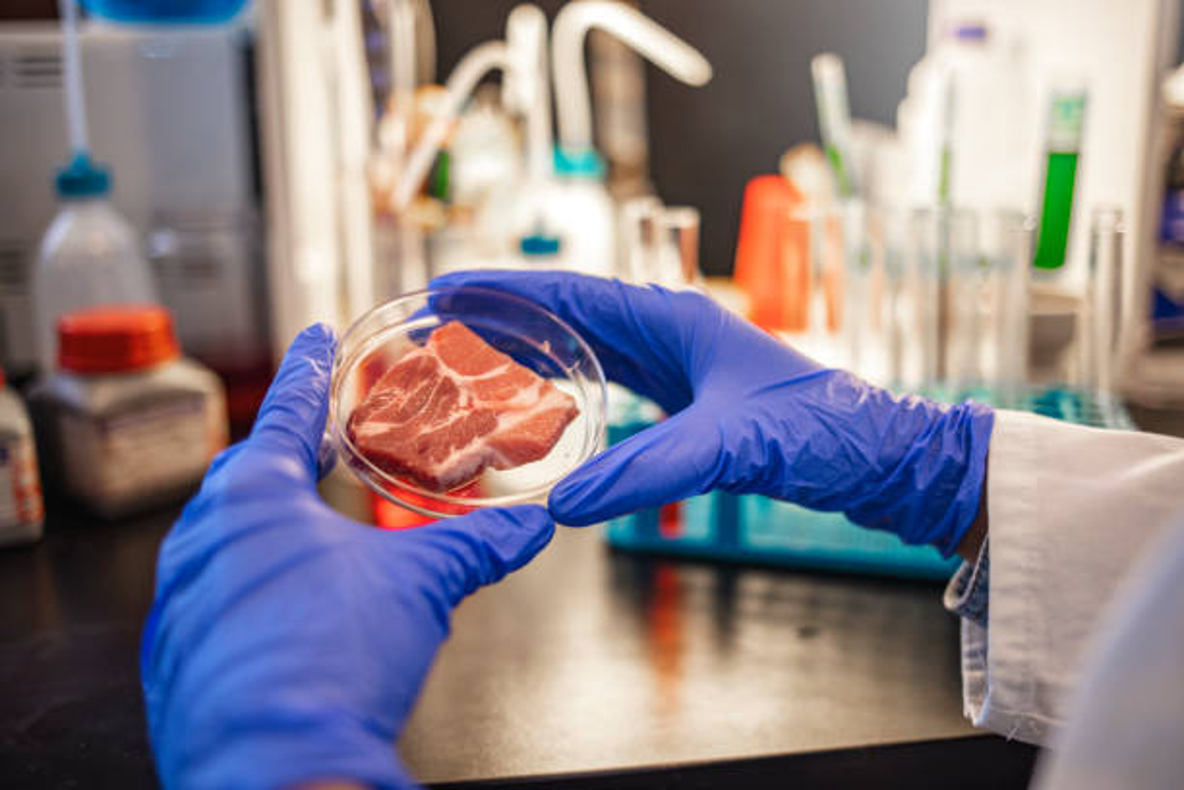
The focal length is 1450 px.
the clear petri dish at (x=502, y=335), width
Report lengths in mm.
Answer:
About 95 mm, judging by the image.
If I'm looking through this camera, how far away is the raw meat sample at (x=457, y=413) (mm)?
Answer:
Maybe 480 mm.
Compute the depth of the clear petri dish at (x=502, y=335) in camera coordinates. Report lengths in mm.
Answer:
Roughly 505 mm.
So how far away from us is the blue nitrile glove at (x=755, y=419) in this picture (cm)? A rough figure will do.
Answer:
Around 49 cm.
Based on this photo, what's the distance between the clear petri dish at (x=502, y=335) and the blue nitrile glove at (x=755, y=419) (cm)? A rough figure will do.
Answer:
~9 cm
